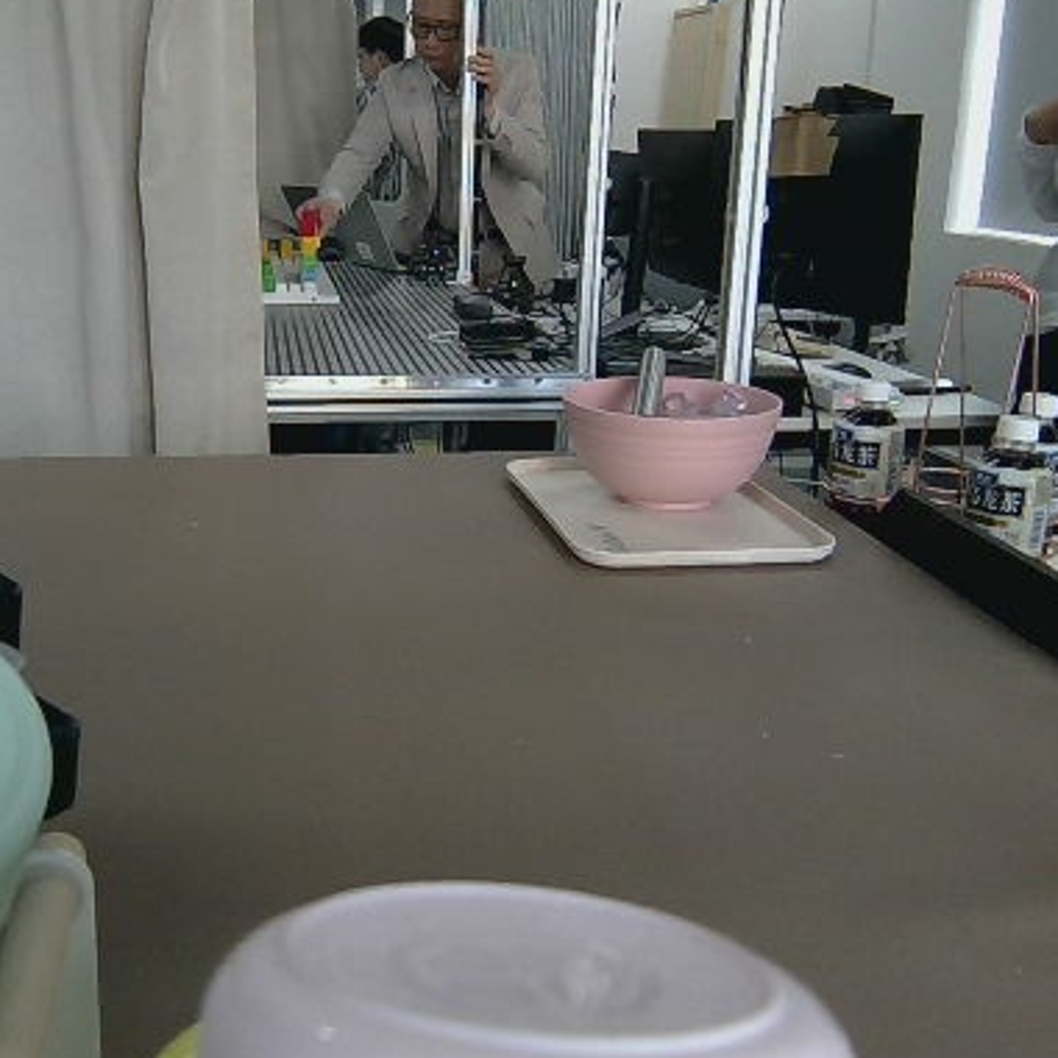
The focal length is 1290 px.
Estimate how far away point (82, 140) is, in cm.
184.4
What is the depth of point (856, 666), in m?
0.84
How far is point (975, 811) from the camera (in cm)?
66.3
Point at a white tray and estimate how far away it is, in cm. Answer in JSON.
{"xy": [747, 530], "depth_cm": 111.1}
